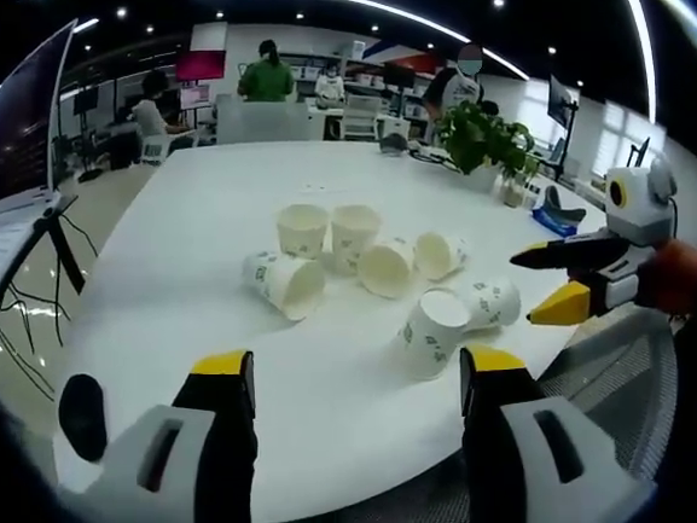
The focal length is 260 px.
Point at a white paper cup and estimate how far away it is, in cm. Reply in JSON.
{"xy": [291, 282], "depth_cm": 26.9}
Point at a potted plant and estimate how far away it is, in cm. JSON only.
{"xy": [485, 146], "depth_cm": 73.6}
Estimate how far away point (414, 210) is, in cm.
60.3
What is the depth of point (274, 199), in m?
0.556
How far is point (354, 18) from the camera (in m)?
3.643
